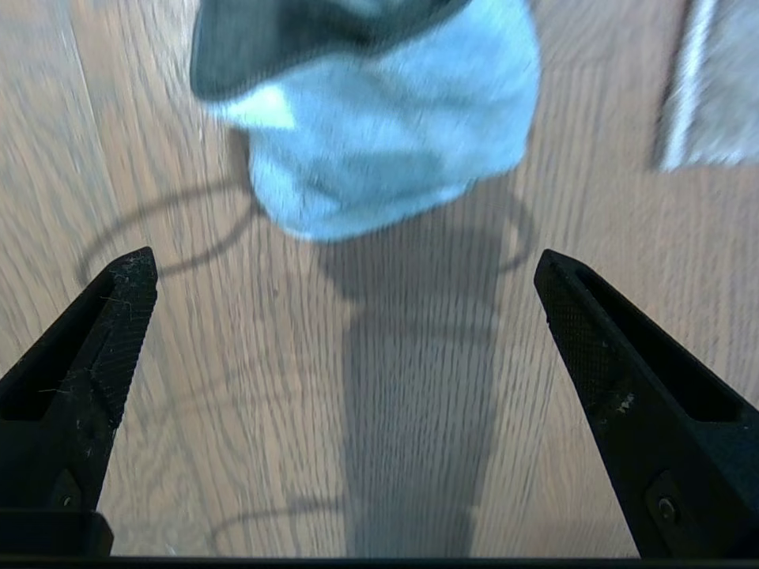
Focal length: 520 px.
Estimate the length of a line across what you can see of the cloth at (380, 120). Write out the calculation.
Physical size ~ 12.6 cm
Opposite edges: (224, 120), (530, 120)
Size in the image = 530 - 224 = 306 px
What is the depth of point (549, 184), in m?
0.269
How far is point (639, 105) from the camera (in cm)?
24.7
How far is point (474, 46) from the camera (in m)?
0.175
